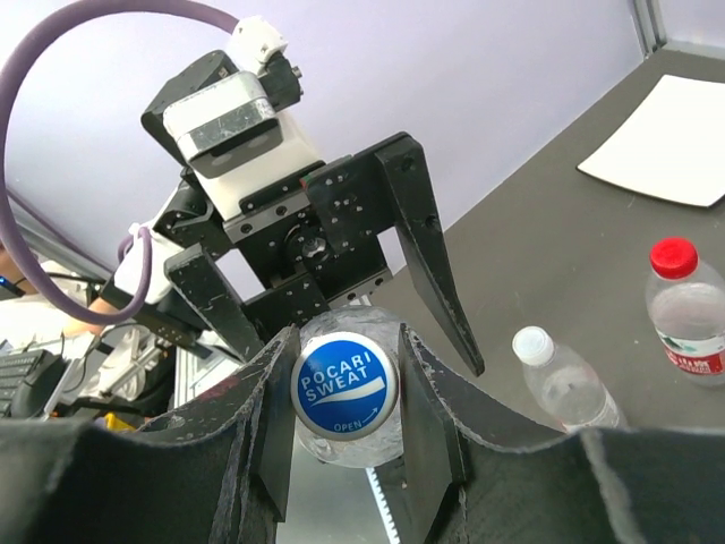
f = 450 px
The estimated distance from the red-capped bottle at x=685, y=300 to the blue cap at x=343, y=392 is 38.3 cm.
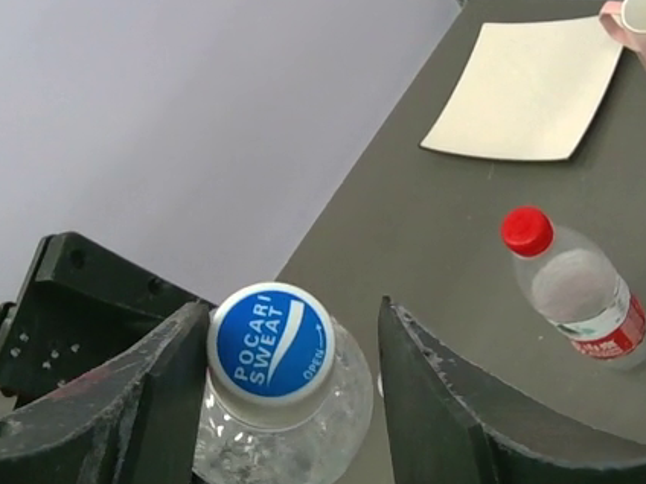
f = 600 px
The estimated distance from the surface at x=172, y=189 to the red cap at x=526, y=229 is 54.4 cm.
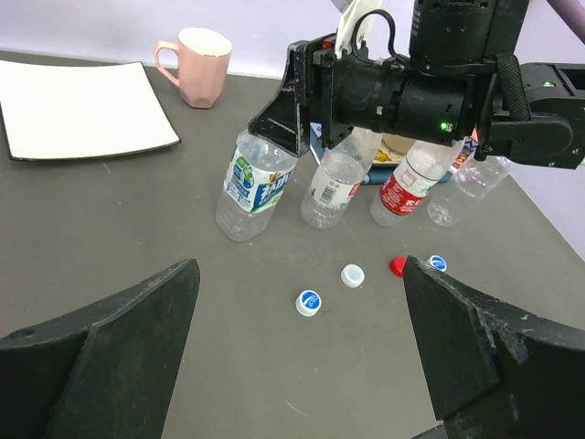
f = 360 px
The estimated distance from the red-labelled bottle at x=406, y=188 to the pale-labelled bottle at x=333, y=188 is 12.4 cm.
